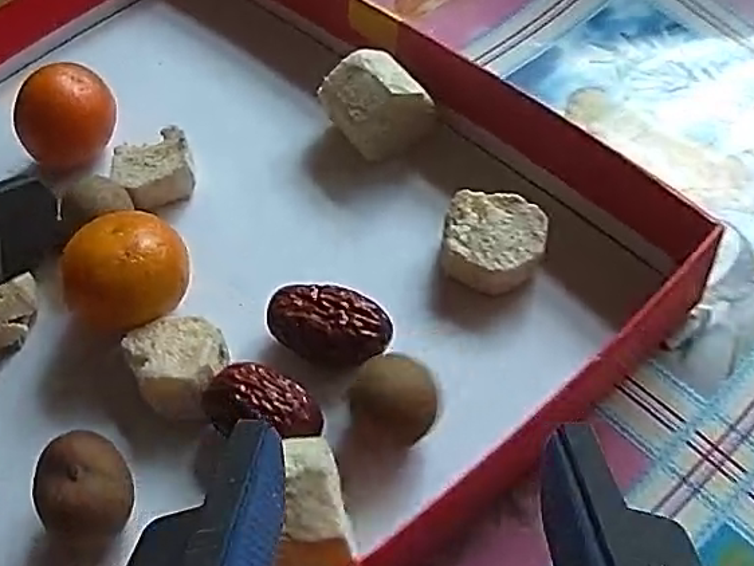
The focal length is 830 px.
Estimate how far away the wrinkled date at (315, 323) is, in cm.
20.1
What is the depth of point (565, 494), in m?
0.100
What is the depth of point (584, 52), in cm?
28.7
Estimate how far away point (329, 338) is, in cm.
19.3
